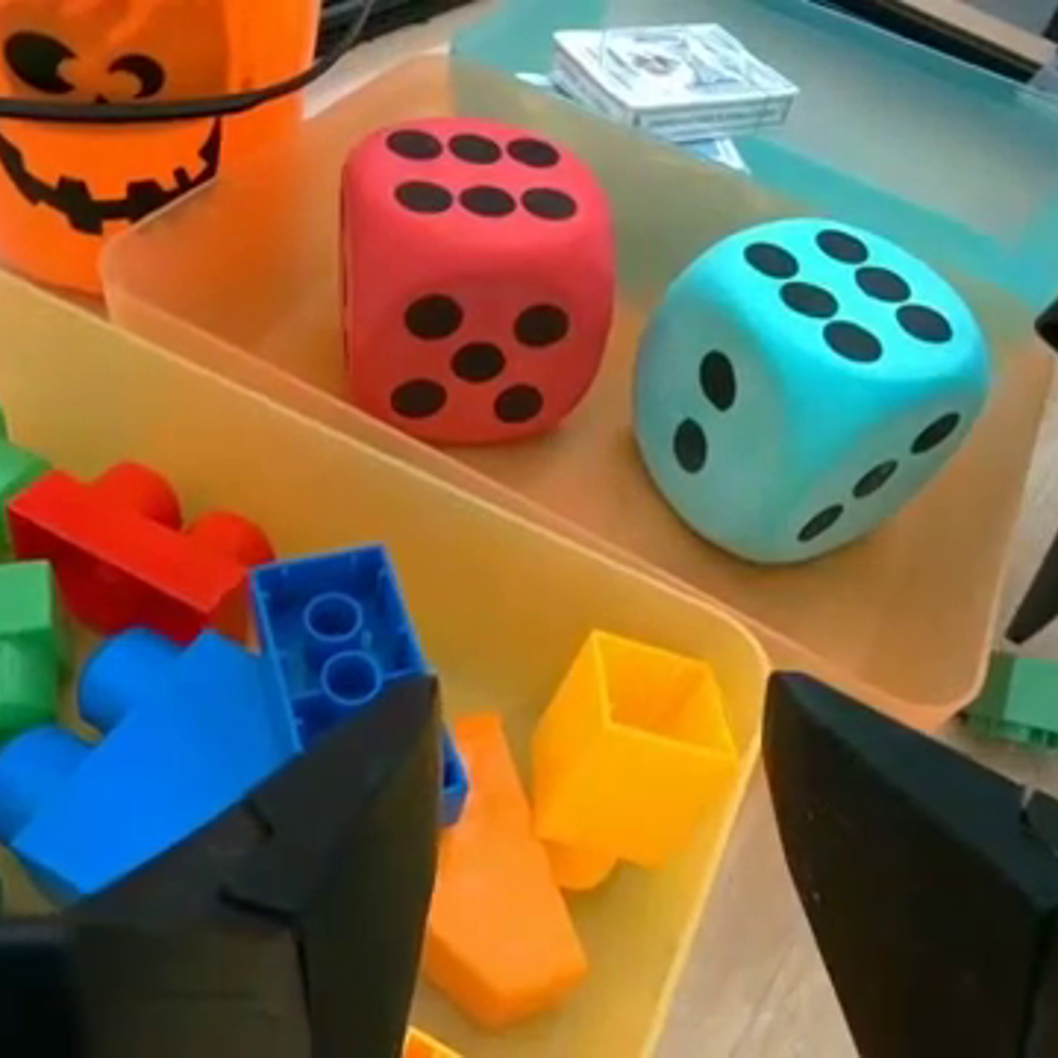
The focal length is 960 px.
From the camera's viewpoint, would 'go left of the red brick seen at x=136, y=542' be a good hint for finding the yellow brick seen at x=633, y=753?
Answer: no
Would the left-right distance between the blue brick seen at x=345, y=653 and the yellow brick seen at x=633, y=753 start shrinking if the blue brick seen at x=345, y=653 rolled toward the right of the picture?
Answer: yes
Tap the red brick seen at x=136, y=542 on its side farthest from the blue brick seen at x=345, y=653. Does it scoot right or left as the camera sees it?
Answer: right
